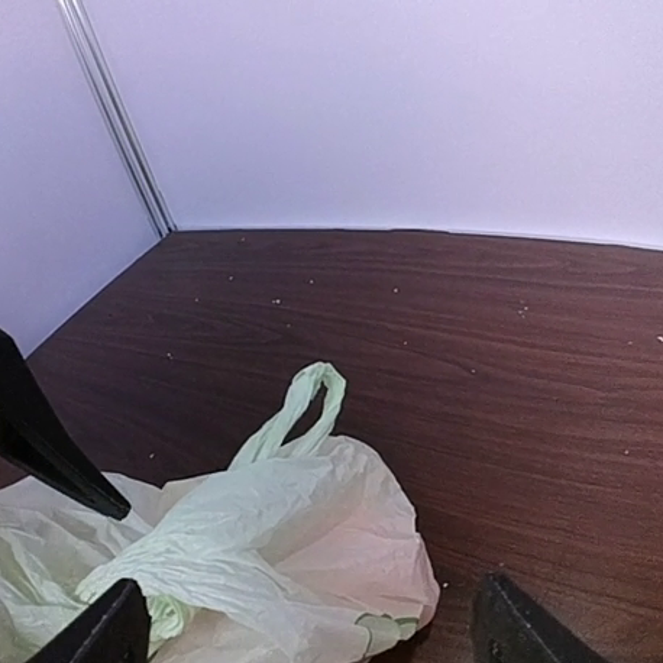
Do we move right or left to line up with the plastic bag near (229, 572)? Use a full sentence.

Relative to my fingers, the plastic bag near (229, 572) is on my left.

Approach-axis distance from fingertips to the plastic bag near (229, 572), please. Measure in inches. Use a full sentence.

Along where the gripper points, the separation between its tips and the plastic bag near (229, 572) is 2.0 inches.

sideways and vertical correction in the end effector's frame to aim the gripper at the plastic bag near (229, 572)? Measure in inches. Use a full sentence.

The gripper should go 1.1 inches to the left and 2.0 inches down.

